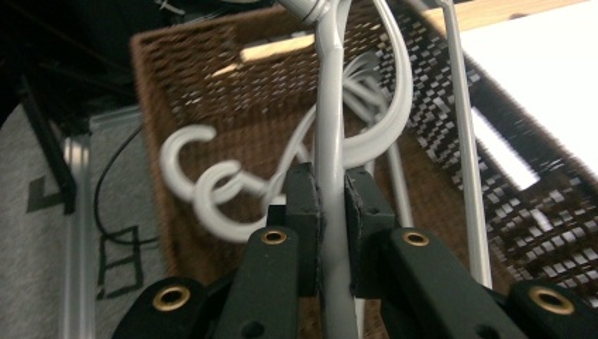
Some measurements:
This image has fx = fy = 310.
[INFO] point-to-point distance pixel column 171, row 21–the wicker basket located at column 233, row 106: 48.5 inches
[INFO] measured distance the grey floor mat located at column 43, row 212 to pixel column 337, row 226: 50.8 inches
[INFO] the wicker basket located at column 233, row 106 vs the grey floor mat located at column 43, row 212 farther: the grey floor mat
[INFO] depth at pixel column 337, row 226: 3.5 inches
[INFO] pixel column 106, row 113/pixel column 117, row 182 closer to camera: pixel column 117, row 182
[INFO] 3D dist pixel column 117, row 182 to pixel column 425, row 199: 43.5 inches
[INFO] nearest to cam (pixel column 425, row 199|pixel column 112, row 288): pixel column 425, row 199
[INFO] pixel column 171, row 21 distance from viewpoint: 52.4 inches
